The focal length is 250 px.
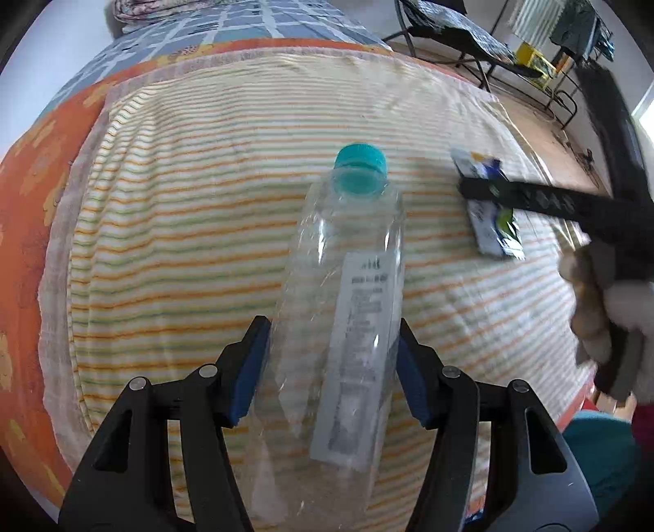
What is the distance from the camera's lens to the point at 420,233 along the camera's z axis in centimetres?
16.0

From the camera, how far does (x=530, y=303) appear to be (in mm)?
159

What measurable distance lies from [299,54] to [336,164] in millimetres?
240

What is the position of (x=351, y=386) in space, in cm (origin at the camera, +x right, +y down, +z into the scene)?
(0.8, 4.5, 8.1)

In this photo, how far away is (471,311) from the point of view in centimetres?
14.5

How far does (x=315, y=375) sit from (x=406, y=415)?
0.237 feet

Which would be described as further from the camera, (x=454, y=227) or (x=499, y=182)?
(x=454, y=227)

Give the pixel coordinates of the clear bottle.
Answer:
[348,311]

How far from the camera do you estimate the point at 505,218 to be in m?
0.161

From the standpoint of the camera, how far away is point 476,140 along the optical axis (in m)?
0.232

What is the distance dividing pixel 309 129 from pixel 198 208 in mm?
106

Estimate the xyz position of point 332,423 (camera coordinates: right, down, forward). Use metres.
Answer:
(0.002, 0.058, 0.075)

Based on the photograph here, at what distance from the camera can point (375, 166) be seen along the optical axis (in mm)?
126

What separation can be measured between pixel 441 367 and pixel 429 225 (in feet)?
0.368

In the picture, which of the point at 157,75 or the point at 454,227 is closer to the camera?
the point at 454,227

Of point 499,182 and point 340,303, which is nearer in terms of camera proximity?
point 340,303

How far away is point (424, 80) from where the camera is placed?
271 millimetres

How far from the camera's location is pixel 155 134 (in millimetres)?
159
